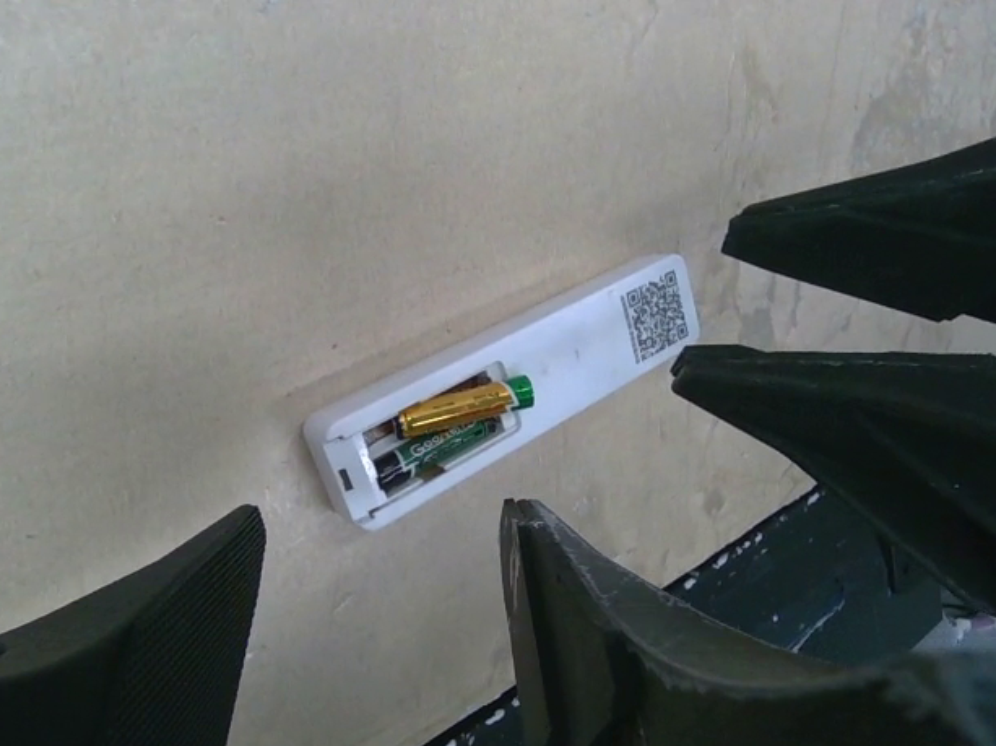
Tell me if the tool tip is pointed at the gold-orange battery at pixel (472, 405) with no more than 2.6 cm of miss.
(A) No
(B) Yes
(A) No
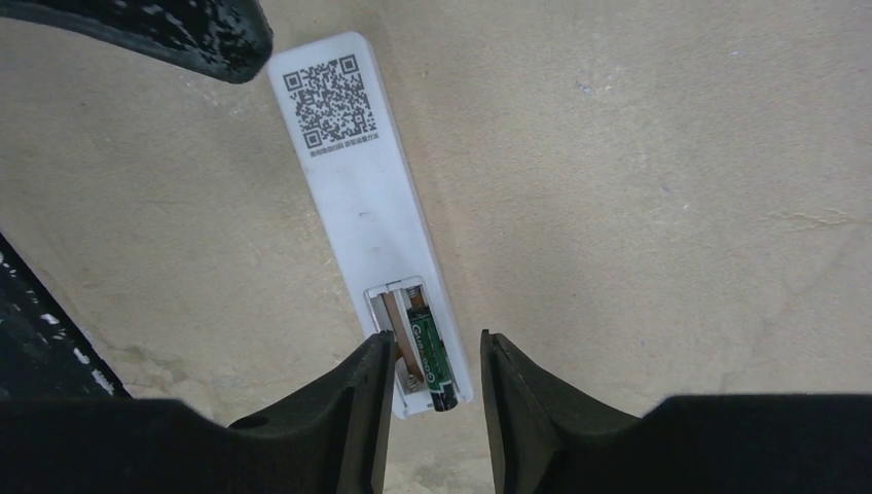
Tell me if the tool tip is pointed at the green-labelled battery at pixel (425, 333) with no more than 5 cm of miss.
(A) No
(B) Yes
(B) Yes
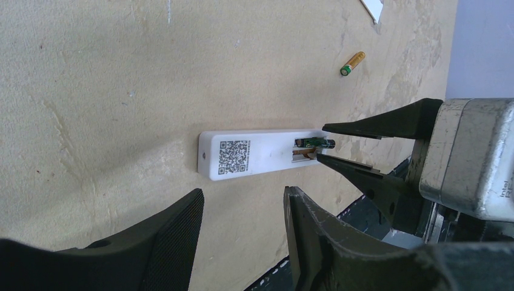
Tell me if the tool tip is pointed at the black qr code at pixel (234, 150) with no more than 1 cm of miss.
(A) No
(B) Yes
(A) No
